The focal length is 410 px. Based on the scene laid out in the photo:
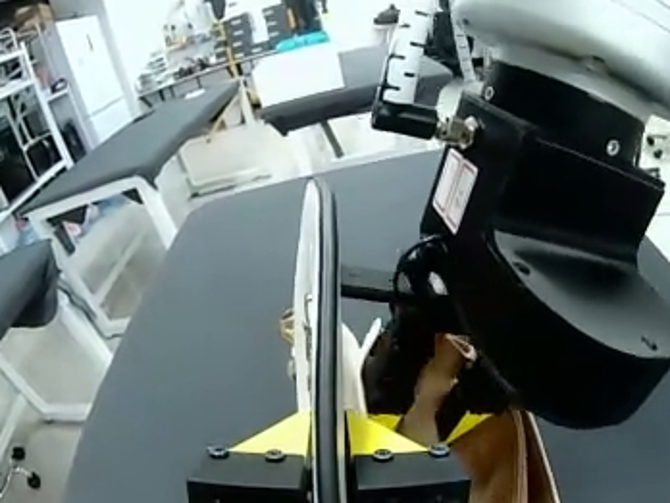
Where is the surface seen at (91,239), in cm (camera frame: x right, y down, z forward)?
(-201.6, -11.4, 295.5)

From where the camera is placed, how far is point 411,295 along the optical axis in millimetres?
157

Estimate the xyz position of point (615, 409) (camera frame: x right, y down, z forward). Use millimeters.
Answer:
(81, 44, 91)

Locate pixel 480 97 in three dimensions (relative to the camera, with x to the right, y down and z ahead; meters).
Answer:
(0.054, -0.057, 0.136)

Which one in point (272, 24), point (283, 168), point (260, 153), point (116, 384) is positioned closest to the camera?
point (116, 384)

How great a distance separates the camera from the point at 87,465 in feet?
1.074

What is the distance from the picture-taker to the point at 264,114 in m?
1.422

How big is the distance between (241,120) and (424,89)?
3.838 metres

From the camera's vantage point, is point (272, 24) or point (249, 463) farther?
point (272, 24)

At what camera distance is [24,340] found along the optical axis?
196.0 centimetres

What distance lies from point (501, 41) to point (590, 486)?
0.296m

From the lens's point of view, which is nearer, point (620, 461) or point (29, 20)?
point (620, 461)

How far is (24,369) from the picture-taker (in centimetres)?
171.2

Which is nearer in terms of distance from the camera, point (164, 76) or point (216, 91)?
point (216, 91)

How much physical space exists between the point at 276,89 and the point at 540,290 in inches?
60.49

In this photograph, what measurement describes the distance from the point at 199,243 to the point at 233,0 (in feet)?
17.130

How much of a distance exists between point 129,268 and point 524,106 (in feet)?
8.634

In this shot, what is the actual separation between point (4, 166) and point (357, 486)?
372.2 centimetres

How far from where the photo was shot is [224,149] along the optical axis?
13.131ft

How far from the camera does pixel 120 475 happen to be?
316 mm

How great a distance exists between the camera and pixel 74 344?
1.796 metres

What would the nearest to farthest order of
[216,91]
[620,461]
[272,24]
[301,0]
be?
[620,461] → [216,91] → [301,0] → [272,24]

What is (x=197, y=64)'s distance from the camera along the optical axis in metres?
4.768
